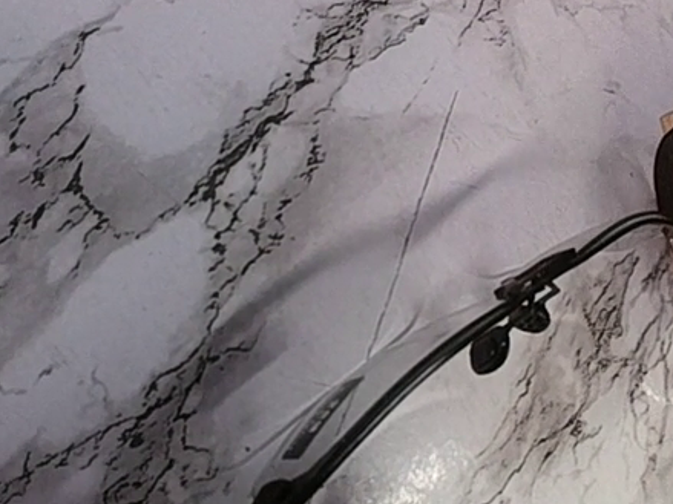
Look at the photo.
### If I'm looking through this camera, how far away is the spot at pixel 587,343?
[1] 7.0 cm
[2] 14.6 cm
2

### what is distance of the spot at pixel 105,319 to the camera
[1] 21.8 cm
[2] 9.9 cm
2

### Which one is farther, camera-wise: the spot at pixel 158,293 or the spot at pixel 552,449?
[1] the spot at pixel 552,449
[2] the spot at pixel 158,293
1

### What distance separates the spot at pixel 420,464 from the camera?
[1] 23.9 cm
[2] 11.8 cm
[3] 48.7 cm
2

### Tell me the distance from the viewpoint to the spot at pixel 177,104.
[1] 11.5 cm
[2] 40.3 cm
[3] 21.5 cm
[4] 75.7 cm
1

### how far away is the spot at pixel 587,343 from the spot at pixel 158,293
[1] 23.7 cm
[2] 12.4 cm
2

